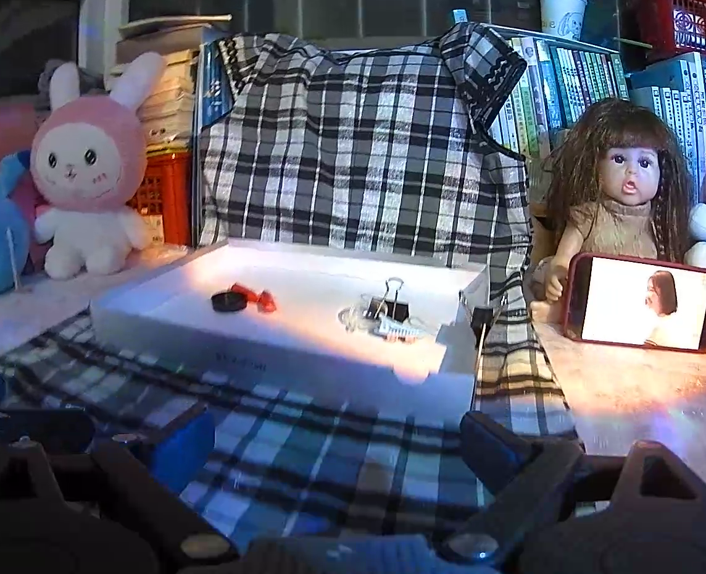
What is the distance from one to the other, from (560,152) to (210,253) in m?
0.398

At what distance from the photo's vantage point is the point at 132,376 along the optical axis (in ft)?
0.970

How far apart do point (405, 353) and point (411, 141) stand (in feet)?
0.890

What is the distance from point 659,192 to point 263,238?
0.442 metres

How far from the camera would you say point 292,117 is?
516mm

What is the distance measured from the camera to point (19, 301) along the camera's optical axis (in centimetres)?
42.4

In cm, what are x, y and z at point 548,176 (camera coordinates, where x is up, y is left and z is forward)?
(12.1, -21.3, 46.2)

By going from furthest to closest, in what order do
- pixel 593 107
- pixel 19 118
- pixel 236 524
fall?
pixel 19 118 > pixel 593 107 > pixel 236 524

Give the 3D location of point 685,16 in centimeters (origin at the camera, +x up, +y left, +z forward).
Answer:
(35.7, -43.6, 40.4)

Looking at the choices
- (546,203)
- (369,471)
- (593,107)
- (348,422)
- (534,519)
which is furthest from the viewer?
(546,203)

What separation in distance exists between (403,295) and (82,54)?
33.73 inches

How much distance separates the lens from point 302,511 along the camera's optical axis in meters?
0.194

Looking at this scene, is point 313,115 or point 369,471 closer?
point 369,471

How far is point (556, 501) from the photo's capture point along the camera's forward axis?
68 mm

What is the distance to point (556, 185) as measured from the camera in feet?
1.475

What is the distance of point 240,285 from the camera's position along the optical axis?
0.446 m

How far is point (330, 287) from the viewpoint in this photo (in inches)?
18.33

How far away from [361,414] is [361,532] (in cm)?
9.0

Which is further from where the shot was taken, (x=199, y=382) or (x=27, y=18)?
(x=27, y=18)

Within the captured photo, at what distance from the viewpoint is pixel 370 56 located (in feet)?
1.725

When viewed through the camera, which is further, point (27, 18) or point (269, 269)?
point (27, 18)

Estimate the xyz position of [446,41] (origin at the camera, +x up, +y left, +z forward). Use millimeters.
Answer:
(293, -113, 486)

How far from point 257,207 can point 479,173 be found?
0.851 feet
